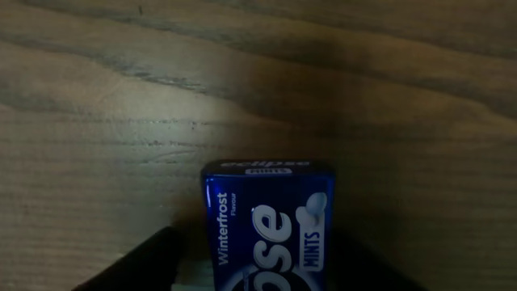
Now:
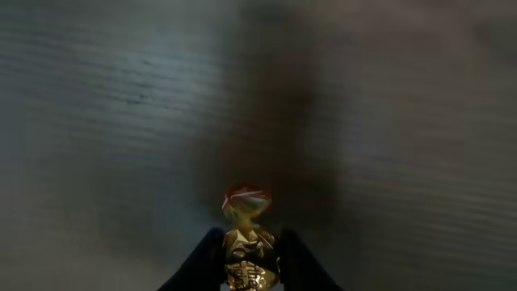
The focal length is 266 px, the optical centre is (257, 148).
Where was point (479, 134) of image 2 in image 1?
[35, 194]
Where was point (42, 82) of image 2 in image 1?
out of view
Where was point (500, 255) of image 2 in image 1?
out of view
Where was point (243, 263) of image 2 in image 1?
moved
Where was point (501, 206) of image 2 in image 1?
[89, 266]
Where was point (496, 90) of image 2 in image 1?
[35, 149]
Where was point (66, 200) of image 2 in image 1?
out of view
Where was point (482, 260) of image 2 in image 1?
out of view
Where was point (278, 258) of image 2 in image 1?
on the gripper
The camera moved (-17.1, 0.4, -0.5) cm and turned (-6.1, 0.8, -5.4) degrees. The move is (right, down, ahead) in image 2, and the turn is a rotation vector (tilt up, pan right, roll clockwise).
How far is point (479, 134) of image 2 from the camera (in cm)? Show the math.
Same point in image 1: (35, 194)
Lens distortion: small
Without the rotation = (35, 194) rotated by (6.1, -0.8, 5.4) degrees = (29, 144)
Disparity in x = 29 - 479 = -450 px
Pixels from centre = 29 - 257 = -228 px
Depth = (focal length × move right - pixels from centre × move ahead) / disparity = (266 × (-17.1) - (-228) × (-0.5)) / (-450) = (-4548.6 - 114) / (-450) = -4662.6 / (-450) = 10.4 cm
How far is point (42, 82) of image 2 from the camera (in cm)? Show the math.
Same point in image 1: out of view, so can't triangulate
Depth by eye ≈ 9.8 cm
